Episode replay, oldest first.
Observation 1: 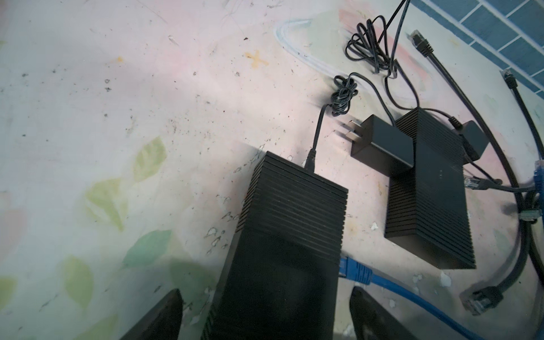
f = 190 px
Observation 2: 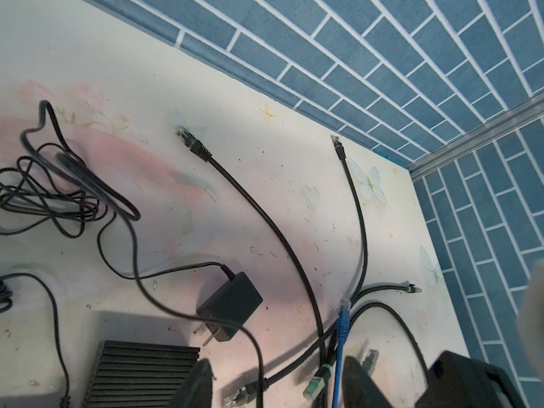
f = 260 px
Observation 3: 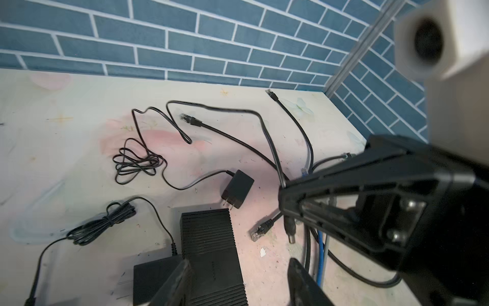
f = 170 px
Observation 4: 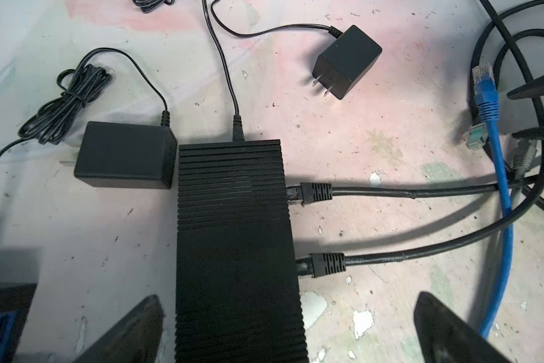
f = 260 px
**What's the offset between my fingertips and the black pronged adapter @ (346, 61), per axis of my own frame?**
Looks like 5.2 cm to the right, 5.8 cm up and 15.8 cm forward.

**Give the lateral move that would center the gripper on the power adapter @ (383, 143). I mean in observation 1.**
Just about 10.9 cm to the right.

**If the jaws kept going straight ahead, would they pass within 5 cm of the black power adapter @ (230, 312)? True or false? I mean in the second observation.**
False.

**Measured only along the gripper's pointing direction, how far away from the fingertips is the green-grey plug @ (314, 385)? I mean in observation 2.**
The green-grey plug @ (314, 385) is 10.4 cm ahead.

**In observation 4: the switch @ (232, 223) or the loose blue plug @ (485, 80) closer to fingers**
Pretty sure it's the switch.

